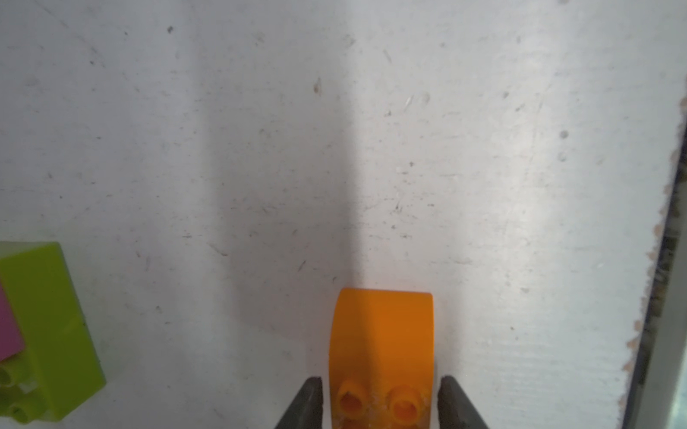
Query: The orange lego brick located at x=381, y=344 is how far from pixel x=632, y=228 (centimetres)?
Result: 7.7cm
Query: If you measured straight from pixel x=293, y=120 to pixel x=341, y=320 with a ruler, what would you get (centimetres)?
Result: 5.8cm
Query: is the orange lego brick located at x=381, y=344 more distant from the lens than pixel x=282, y=297
Write 1 for yes and 0 for no.
Result: 0
Query: If I'm looking through this camera, how far away is pixel x=294, y=216 (centimetres)?
Result: 9.7cm
Query: What's the camera's distance to pixel x=632, y=228 (centimetres)?
Result: 7.5cm
Query: Tell me the distance from the viewpoint to pixel x=293, y=120. Answer in centimetres.
Result: 8.9cm
Query: How much distance separates the camera from pixel x=341, y=320 (centimetres)?
Result: 8.5cm
Query: How far back from the lens is pixel x=383, y=67 (centimetres)?
Result: 8.0cm
